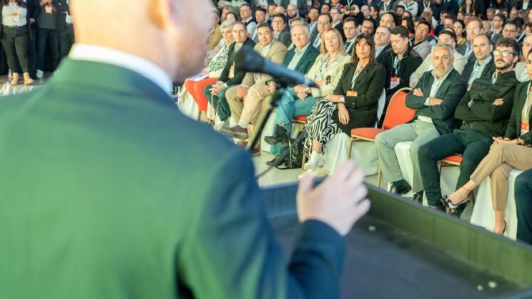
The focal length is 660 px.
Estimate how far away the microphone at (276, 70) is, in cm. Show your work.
Edge pixels: (234, 57), (315, 83)
Physical size parallel to the image plane ≈ 13.1 cm
Size in pixels = sqrt((315 - 234)^2 + (83 - 57)^2) = 85 px
Distance from the camera = focal length * physical size / size in pixels = 660 * 13.1 / 85 = 101.7 cm
